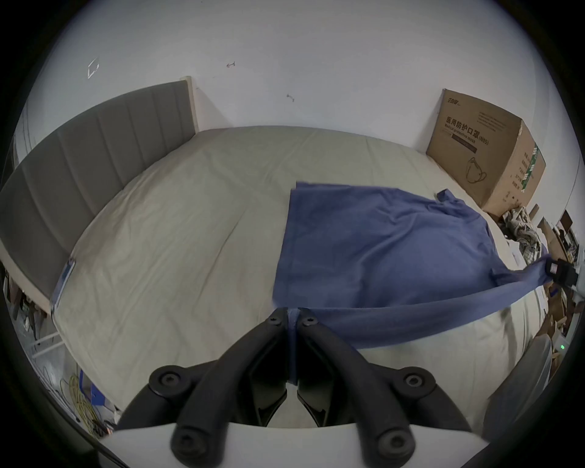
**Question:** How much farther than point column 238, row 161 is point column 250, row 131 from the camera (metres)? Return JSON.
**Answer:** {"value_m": 0.286}

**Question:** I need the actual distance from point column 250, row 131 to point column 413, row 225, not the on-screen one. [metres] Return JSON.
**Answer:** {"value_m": 0.845}

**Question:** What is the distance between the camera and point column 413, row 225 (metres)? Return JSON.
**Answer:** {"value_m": 0.301}

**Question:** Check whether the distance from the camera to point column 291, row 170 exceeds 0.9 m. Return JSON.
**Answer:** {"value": false}

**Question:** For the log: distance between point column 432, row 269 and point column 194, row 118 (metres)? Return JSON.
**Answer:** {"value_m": 1.279}

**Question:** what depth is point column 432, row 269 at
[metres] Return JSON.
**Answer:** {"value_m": 0.234}

